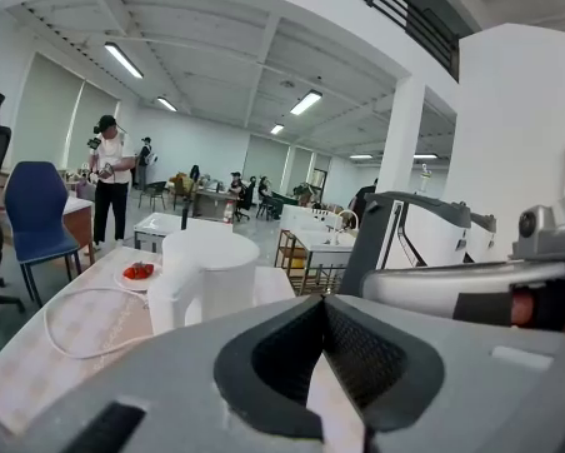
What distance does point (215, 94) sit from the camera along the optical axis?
380.6 centimetres

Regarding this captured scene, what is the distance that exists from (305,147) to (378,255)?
4.261 metres

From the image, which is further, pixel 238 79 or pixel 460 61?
pixel 238 79

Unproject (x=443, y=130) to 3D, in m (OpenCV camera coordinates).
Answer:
(3.008, -1.805, 2.487)

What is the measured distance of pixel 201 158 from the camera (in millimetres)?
5045

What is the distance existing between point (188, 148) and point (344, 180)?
14.668 ft

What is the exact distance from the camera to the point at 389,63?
1242 millimetres

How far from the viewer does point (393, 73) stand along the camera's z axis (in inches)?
53.60

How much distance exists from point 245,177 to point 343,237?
12.988 ft

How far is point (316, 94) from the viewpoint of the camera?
2351 mm

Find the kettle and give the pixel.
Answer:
(206,274)

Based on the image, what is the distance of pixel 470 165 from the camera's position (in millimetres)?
1413

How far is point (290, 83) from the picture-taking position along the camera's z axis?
84.13 inches

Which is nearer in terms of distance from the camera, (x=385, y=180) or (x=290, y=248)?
(x=385, y=180)

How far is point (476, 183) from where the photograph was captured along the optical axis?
4.416ft

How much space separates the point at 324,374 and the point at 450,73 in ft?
11.461

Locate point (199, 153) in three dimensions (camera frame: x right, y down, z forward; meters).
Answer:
(-2.383, -1.973, 4.999)

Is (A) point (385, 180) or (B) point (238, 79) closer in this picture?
(A) point (385, 180)
